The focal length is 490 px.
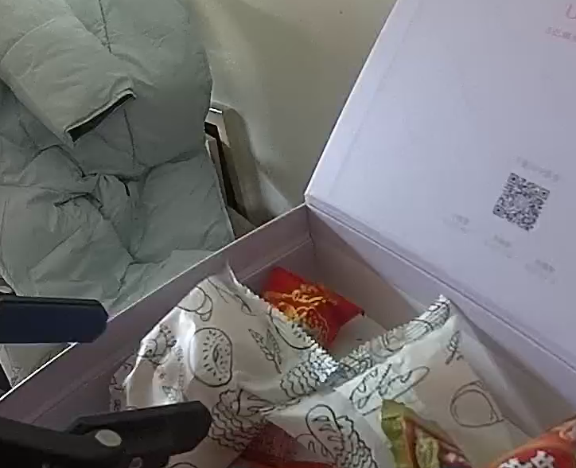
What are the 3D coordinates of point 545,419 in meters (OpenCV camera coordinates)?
(0.105, 0.072, 0.168)

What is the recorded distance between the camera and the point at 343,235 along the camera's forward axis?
0.812ft

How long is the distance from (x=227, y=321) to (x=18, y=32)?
2.102 feet

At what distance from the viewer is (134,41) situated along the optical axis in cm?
69.9

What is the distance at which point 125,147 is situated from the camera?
0.73m

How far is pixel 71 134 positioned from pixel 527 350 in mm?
617

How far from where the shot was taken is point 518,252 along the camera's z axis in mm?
176

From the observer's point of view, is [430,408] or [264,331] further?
[264,331]

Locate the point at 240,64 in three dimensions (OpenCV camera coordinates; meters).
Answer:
(-0.076, -0.265, 0.725)

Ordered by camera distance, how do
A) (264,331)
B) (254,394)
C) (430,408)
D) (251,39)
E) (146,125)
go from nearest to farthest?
(430,408) < (254,394) < (264,331) < (251,39) < (146,125)

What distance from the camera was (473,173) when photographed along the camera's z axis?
19.5cm

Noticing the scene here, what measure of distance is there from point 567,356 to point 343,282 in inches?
5.17

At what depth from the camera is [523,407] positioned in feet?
0.57

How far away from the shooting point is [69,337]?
18.3cm

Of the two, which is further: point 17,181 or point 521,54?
point 17,181

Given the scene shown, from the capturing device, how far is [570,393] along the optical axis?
6.11 inches

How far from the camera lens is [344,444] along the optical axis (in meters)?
0.16

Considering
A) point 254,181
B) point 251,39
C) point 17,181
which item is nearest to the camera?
point 17,181

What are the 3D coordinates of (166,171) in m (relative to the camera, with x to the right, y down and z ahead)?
(-0.202, -0.110, 0.803)

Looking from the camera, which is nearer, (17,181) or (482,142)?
(482,142)

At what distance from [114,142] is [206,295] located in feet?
1.87

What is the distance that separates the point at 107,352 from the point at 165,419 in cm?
9.5

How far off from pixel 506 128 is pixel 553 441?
5.00 inches
